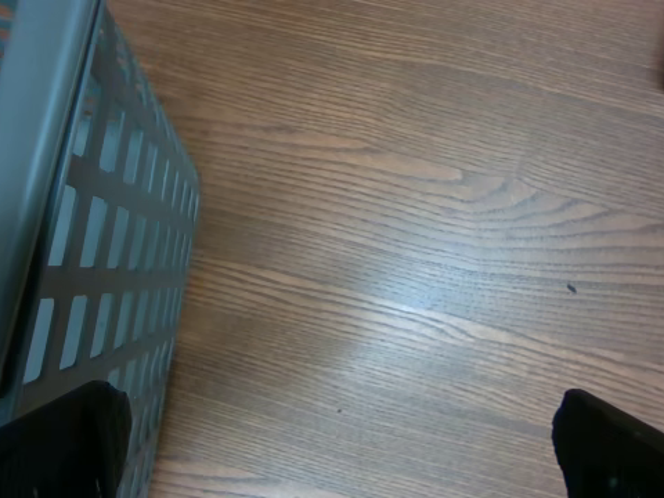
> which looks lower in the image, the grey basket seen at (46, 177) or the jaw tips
In the image, the jaw tips appear lower than the grey basket seen at (46, 177).
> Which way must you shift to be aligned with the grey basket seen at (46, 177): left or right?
From what I can see, left.
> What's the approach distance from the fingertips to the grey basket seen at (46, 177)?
It's 0.036 meters.
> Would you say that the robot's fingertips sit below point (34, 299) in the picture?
Yes.
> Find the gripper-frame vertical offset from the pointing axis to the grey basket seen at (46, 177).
The gripper should go 0.040 meters up.
